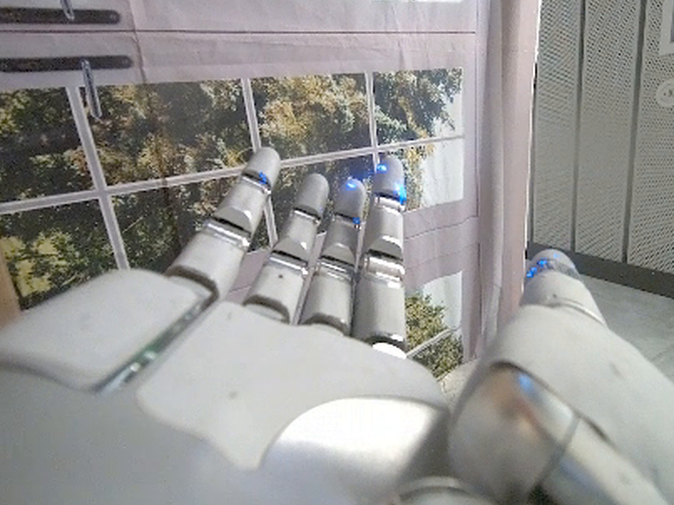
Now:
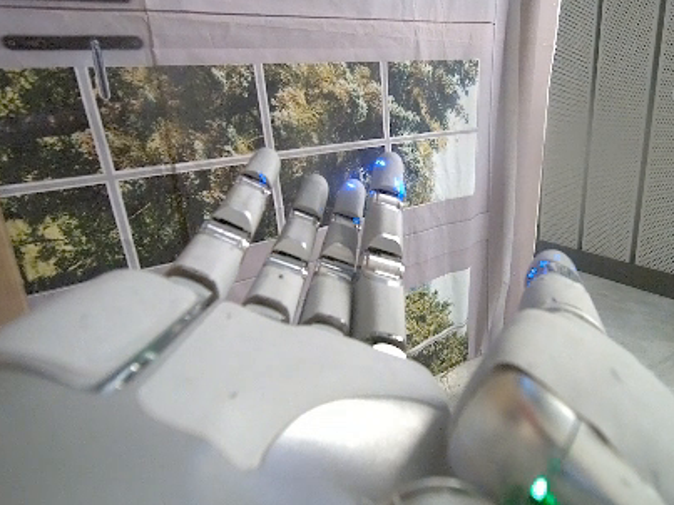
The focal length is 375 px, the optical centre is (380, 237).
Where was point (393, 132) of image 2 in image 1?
[380, 141]
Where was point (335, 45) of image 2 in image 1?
[321, 59]
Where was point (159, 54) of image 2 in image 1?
[148, 72]
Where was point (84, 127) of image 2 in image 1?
[76, 145]
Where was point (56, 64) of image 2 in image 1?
[47, 85]
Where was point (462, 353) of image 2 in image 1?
[457, 356]
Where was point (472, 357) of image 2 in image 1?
[467, 359]
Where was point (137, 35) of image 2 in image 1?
[127, 55]
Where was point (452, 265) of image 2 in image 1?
[443, 269]
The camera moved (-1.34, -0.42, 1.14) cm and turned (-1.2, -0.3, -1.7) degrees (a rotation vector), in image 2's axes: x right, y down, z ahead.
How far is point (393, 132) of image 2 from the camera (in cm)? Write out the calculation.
Match in image 1: (380, 141)
Lens distortion: small, but non-square pixels can throw off triangulation
Estimated depth: about 63.2 cm
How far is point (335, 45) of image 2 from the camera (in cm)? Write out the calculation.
Match in image 1: (321, 59)
Lens distortion: small, but non-square pixels can throw off triangulation
Estimated depth: about 55.1 cm
